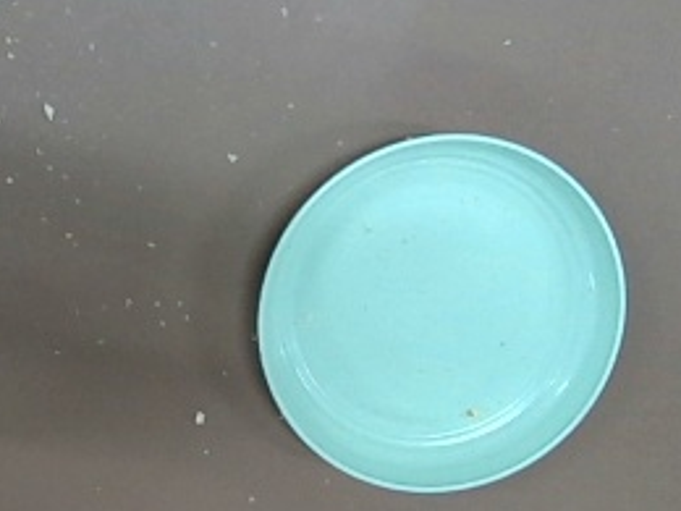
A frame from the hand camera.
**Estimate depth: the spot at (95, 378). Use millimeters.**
approximately 549 mm

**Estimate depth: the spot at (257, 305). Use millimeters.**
approximately 557 mm

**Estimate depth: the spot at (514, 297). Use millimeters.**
approximately 579 mm

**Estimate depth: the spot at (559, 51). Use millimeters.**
approximately 553 mm

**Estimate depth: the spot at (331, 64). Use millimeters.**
approximately 530 mm

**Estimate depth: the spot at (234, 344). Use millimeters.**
approximately 560 mm

